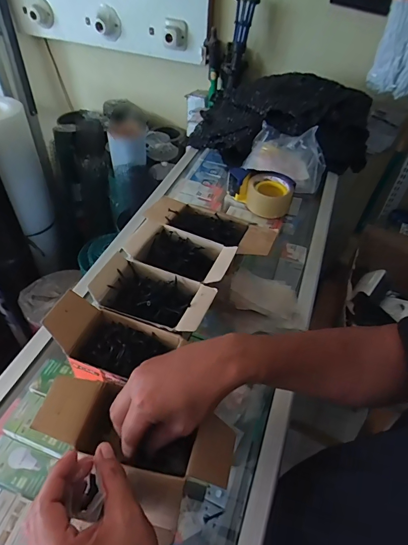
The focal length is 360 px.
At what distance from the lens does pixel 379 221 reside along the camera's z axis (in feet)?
4.927

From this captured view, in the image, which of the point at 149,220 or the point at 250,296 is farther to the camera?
the point at 149,220

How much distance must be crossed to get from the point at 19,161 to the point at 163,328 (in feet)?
4.014

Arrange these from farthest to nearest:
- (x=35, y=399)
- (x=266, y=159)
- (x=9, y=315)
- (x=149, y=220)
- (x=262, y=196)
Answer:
(x=9, y=315)
(x=266, y=159)
(x=262, y=196)
(x=149, y=220)
(x=35, y=399)

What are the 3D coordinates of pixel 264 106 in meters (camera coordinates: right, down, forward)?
(0.162, -0.441, 0.967)

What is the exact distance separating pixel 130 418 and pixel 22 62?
1.791 metres

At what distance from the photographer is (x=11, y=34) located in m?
1.516

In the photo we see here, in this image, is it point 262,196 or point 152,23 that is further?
point 152,23

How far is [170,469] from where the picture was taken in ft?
1.431

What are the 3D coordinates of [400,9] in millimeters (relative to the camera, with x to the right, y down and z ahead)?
(509, -678, 937)

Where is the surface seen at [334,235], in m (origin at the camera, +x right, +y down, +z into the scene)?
(0.544, -0.155, 1.515)

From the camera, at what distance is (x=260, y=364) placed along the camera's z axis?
0.360 m

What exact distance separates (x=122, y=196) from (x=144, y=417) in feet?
2.827

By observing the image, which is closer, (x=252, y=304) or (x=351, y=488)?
(x=351, y=488)

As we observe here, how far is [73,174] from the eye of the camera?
1442mm

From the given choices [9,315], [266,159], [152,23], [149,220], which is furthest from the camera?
[9,315]

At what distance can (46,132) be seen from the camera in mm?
1766

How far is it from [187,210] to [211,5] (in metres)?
1.014

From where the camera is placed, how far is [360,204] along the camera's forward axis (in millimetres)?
1523

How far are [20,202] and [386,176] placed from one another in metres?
1.445

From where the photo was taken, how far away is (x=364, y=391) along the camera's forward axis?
392 mm

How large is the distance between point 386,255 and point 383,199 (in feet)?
1.694

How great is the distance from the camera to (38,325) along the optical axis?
4.003 ft
